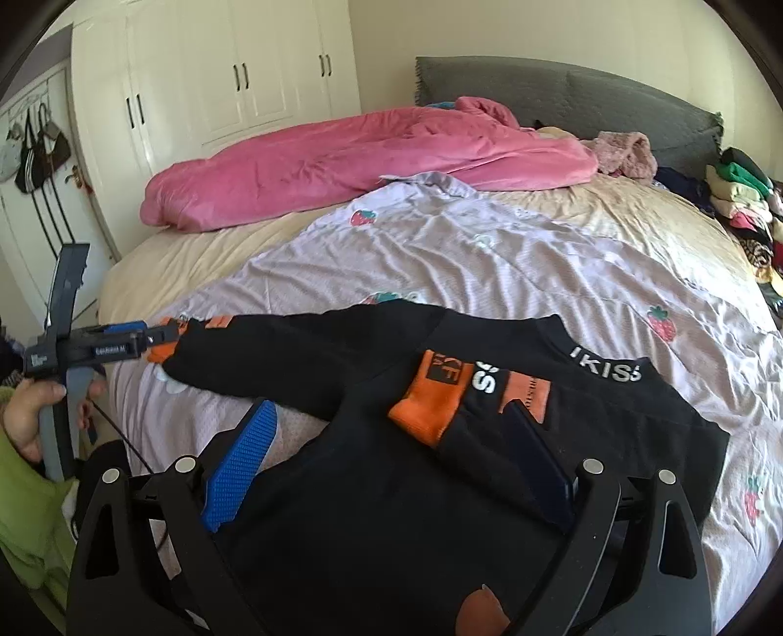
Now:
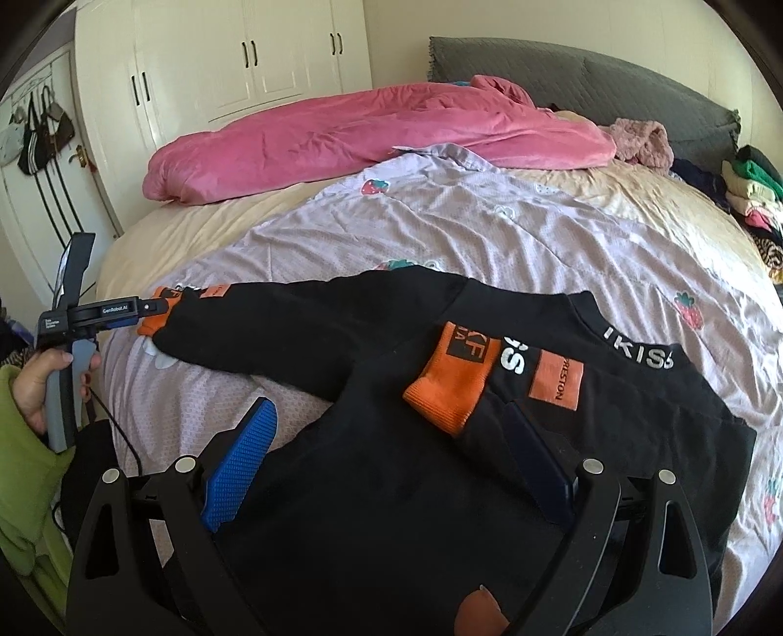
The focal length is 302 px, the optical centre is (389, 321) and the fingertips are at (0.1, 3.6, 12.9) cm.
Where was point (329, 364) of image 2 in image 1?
[325, 389]
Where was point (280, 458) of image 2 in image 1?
[282, 468]
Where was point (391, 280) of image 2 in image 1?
[378, 313]
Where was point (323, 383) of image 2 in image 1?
[319, 406]
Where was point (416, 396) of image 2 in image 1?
[399, 414]
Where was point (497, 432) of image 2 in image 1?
[473, 445]
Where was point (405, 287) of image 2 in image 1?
[390, 319]
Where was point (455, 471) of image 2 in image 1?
[435, 478]
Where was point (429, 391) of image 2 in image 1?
[410, 410]
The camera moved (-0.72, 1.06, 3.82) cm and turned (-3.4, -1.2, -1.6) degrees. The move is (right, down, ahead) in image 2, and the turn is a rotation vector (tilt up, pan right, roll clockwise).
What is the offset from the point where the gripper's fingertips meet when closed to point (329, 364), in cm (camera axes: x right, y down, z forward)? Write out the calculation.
Same point in image 1: (325, 389)
Lens distortion: small
With the camera's turn undone = (325, 389) rotated by (3.4, 1.2, 1.6) degrees = (331, 368)
Shift in y = 368 - 364 = 4 px, too small to triangulate
Estimated depth ≈ 22.2 cm
Right of the camera = (x - centre x) · depth / focal length = (329 - 389) · 22.2 / 302 = -4.4 cm
Down from the camera = (y - centre y) · depth / focal length = (364 - 321) · 22.2 / 302 = 3.2 cm
Offset = (right, down, depth) - fingertips = (-4.4, 3.2, 22.2) - (0.1, 3.6, 12.9) = (-4.5, -0.4, 9.3) cm
If I closed now, would that point be between the fingertips? no
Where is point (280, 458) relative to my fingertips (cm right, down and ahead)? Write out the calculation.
Same point in image 1: (282, 468)
Lens distortion: too large to triangulate
Estimated depth ≈ 17.3 cm
Right of the camera ≈ -7.1 cm
Down from the camera ≈ 8.9 cm
Offset = (right, down, depth) - fingertips = (-7.1, 8.9, 17.3) - (0.1, 3.6, 12.9) = (-7.2, 5.3, 4.4) cm
If I closed now, would that point be between the fingertips? no
